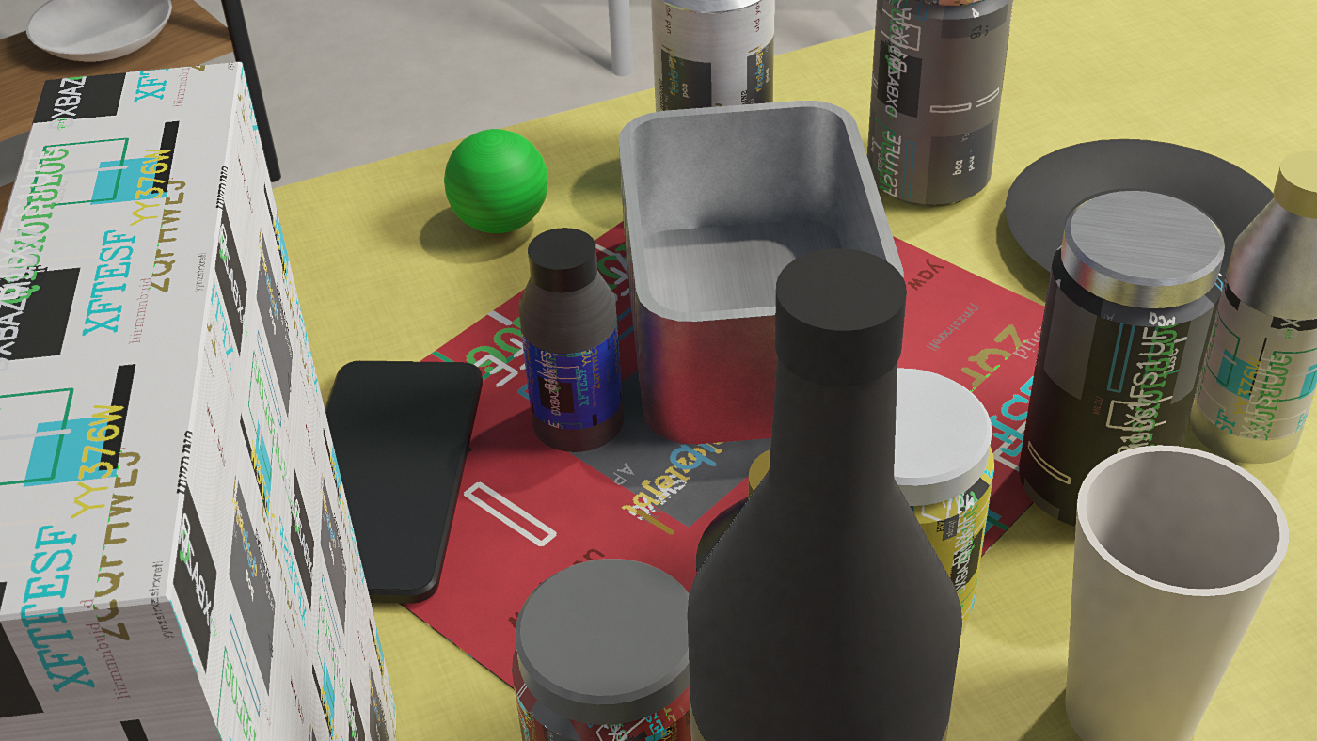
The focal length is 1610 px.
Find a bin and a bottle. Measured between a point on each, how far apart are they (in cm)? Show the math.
Bin: at (732, 249), depth ≈ 86.5 cm
Bottle: at (570, 343), depth ≈ 71.3 cm
Difference in the image plane ≈ 9.5 cm
Depth difference = 86.5 - 71.3 = 15.2 cm
Total distance = √(difference in the image plane² + depth difference²) = √(9.5² + 15.2²) = 17.9 cm
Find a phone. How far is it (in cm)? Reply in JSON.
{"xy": [403, 465], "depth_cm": 74.4}
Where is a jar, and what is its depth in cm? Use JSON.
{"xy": [604, 655], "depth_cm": 53.1}
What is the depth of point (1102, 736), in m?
0.617
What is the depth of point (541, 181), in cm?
86.6
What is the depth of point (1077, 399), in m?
0.661
